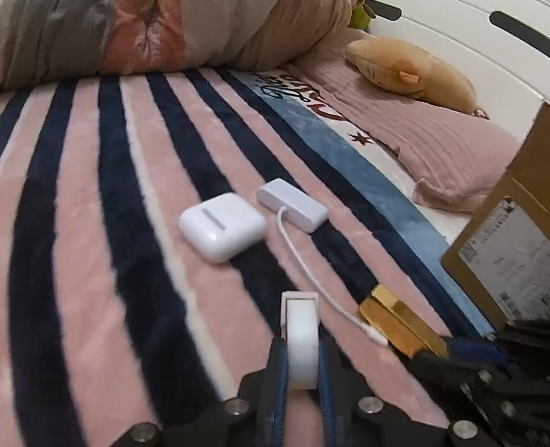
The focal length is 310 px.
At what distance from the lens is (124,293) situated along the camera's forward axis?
5.79 inches

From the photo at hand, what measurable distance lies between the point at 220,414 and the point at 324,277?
5.53 inches

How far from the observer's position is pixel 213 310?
0.515 feet

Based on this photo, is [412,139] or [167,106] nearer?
[167,106]

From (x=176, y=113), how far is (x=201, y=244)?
221 mm

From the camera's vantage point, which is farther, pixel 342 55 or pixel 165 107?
pixel 342 55

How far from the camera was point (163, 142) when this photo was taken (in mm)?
275

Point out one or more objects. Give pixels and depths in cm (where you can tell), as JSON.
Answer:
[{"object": "white rounded earbud case", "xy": [222, 226], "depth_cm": 18.3}, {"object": "rumpled quilt", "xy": [102, 11]}, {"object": "white flat adapter", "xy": [293, 201], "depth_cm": 23.1}]

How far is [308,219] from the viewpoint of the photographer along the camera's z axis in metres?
0.224

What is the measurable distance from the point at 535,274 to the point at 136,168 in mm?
328

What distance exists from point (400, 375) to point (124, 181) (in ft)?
0.768

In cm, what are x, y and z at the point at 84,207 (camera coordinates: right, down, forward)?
(-13.1, -1.5, 18.3)

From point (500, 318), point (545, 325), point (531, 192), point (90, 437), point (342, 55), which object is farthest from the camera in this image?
point (342, 55)

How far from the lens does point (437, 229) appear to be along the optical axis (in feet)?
0.985

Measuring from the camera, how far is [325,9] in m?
0.461

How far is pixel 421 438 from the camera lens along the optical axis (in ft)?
0.188

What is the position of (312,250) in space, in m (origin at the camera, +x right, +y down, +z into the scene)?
(0.027, 0.019, 0.218)

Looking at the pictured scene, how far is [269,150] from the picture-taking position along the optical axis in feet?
1.041
